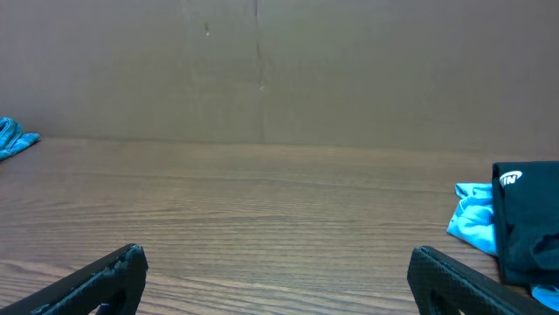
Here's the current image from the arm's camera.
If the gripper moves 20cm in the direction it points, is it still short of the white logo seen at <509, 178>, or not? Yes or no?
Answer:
Yes
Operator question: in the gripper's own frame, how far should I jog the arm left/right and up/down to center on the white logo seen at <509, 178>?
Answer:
Right 0.290m, down 0.099m
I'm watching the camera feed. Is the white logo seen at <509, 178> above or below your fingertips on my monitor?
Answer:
Above
